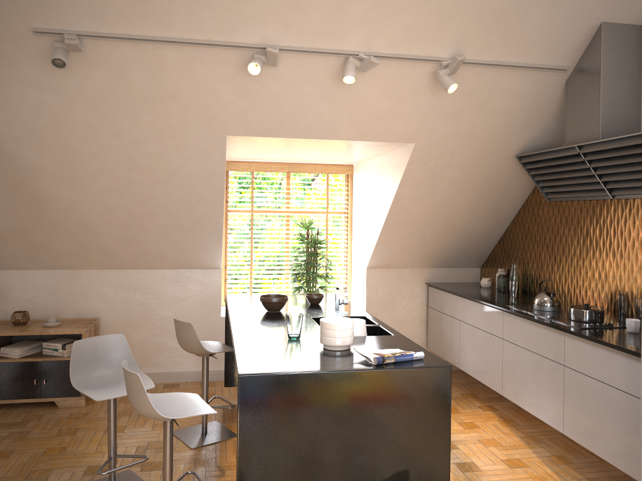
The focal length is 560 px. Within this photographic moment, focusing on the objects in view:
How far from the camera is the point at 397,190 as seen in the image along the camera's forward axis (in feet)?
15.6

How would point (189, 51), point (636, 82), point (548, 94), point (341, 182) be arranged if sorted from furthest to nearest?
point (341, 182) > point (548, 94) > point (636, 82) > point (189, 51)

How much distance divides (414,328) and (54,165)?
3.71m

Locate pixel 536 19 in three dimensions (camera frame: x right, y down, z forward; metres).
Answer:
(1.39, -1.28, 3.59)

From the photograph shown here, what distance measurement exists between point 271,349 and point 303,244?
129 inches

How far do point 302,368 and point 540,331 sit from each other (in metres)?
2.02

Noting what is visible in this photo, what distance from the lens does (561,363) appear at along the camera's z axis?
3553mm

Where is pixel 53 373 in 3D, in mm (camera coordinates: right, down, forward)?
(-2194, 1287, 4557)

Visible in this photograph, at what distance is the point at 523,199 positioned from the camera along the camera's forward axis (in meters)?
5.06

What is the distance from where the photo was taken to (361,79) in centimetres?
381

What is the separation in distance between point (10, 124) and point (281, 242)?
9.73 ft

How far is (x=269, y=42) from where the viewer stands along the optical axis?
3.50 m

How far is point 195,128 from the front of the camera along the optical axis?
3.98 metres

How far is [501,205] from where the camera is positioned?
5099mm

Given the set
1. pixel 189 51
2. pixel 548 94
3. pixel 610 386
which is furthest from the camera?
pixel 548 94

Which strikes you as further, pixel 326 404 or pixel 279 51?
pixel 279 51

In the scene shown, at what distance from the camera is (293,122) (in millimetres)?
4039

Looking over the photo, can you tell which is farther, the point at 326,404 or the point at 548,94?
the point at 548,94

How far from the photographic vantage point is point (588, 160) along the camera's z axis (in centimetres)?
385

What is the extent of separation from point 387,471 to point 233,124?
2511mm

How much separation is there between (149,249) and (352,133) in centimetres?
218

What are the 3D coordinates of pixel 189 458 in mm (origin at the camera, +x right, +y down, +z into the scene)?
(-870, 1595, 3660)

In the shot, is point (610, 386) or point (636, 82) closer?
point (610, 386)
